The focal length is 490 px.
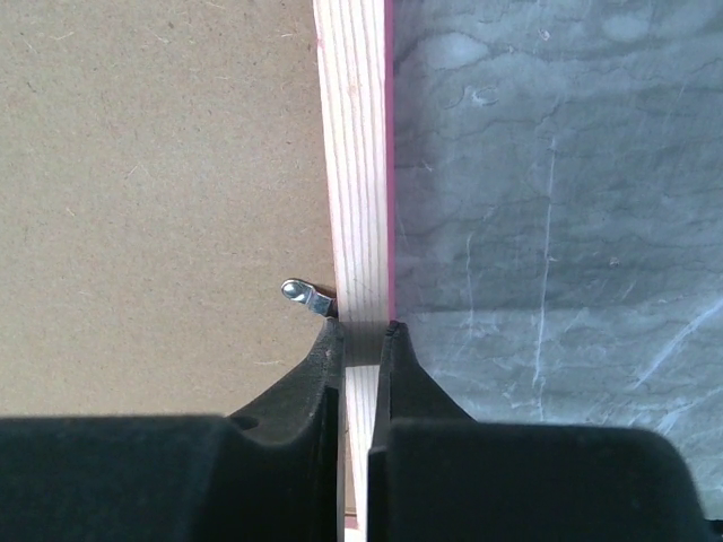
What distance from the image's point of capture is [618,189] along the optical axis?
5.06 inches

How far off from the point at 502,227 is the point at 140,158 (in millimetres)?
100

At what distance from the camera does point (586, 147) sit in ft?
0.41

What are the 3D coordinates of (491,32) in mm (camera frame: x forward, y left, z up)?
(112, -31, 56)

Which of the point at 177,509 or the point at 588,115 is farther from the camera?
the point at 588,115

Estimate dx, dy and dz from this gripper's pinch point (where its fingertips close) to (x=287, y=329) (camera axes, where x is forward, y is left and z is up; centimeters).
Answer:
(0.8, 2.6, 0.0)

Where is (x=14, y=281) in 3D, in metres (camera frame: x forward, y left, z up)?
(0.163, 0.112, -0.003)

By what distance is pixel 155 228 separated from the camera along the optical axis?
0.468 feet

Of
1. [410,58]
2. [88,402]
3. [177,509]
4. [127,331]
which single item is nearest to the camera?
[177,509]

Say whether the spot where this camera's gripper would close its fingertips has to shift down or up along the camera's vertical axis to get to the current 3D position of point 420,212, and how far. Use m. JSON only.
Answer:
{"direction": "up", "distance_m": 0.035}

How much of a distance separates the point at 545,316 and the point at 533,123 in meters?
0.06

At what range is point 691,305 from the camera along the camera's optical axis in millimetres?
145

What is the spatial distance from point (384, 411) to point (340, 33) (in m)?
0.07

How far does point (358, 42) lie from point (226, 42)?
0.106 feet

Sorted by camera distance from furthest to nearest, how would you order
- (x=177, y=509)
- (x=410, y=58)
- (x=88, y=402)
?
(x=88, y=402)
(x=410, y=58)
(x=177, y=509)

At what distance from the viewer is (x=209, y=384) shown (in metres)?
0.18

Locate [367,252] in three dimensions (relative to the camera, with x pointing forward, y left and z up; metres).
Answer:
(0.124, -0.002, 0.005)

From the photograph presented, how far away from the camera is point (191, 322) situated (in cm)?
16.1

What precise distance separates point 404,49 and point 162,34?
56mm

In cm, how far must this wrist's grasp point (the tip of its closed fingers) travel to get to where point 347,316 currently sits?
1.7

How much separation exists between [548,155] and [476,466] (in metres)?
0.11

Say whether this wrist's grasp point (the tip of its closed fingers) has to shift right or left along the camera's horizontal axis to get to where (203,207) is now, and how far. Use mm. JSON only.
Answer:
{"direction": "left", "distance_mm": 45}

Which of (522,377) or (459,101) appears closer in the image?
(459,101)

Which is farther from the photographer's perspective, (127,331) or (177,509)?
(127,331)

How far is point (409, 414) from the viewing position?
3.06 inches

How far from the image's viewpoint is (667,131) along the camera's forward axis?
0.12m

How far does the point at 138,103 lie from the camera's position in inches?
4.82
